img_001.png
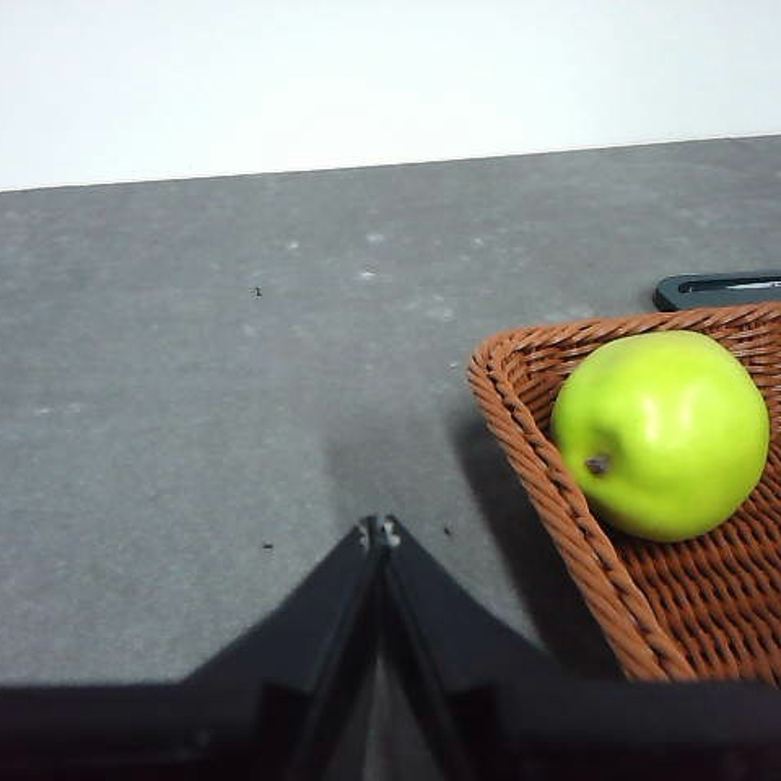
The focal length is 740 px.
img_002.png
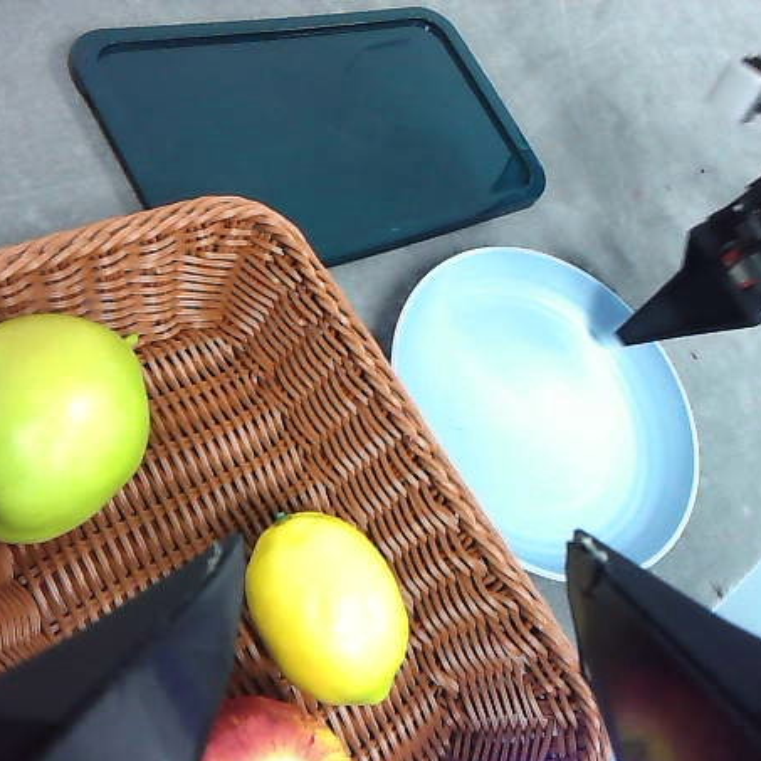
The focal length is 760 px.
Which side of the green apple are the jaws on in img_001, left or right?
left
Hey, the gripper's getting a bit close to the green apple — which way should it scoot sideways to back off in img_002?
right
